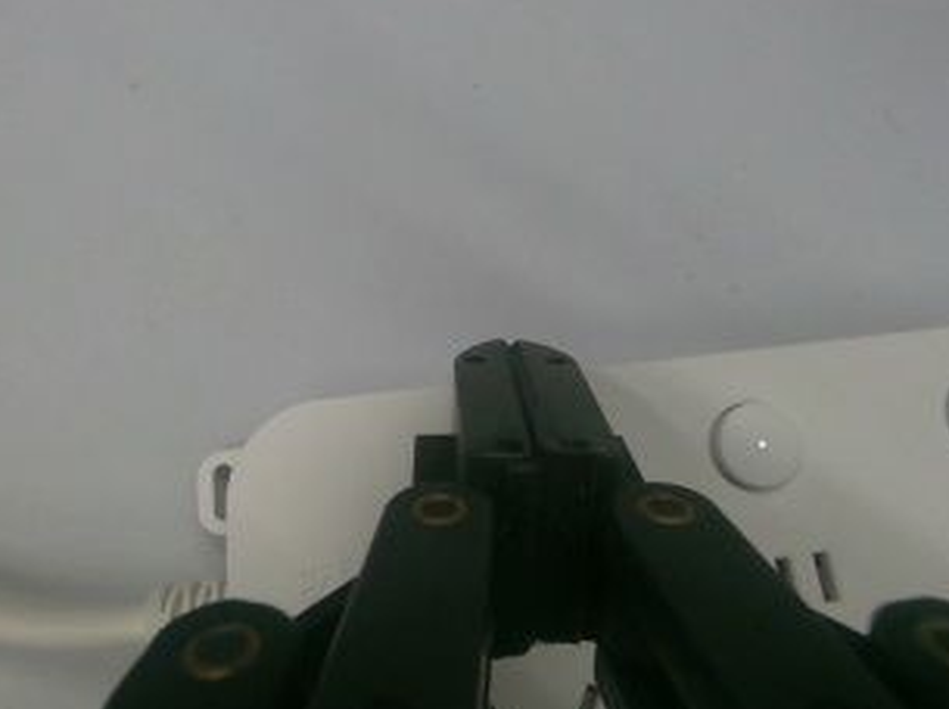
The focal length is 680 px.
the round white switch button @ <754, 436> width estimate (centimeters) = 1.5
